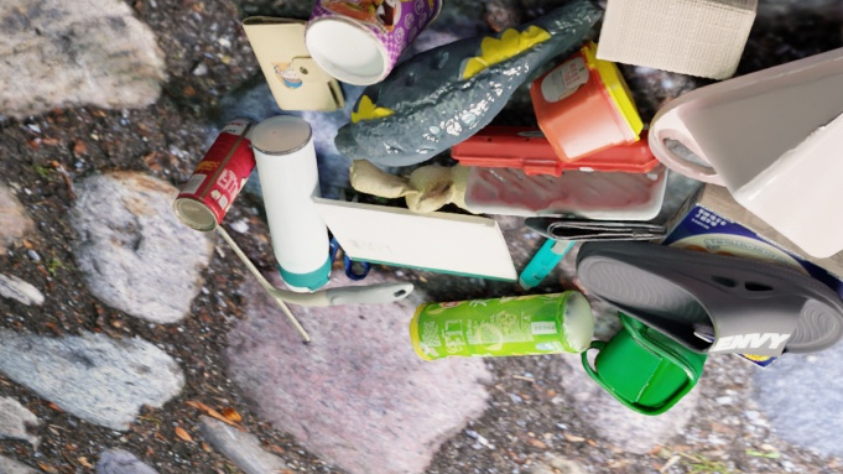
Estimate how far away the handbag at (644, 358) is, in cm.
128.1
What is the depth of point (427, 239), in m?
1.268
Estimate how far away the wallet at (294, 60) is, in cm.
116.7
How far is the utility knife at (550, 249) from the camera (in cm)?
124.7
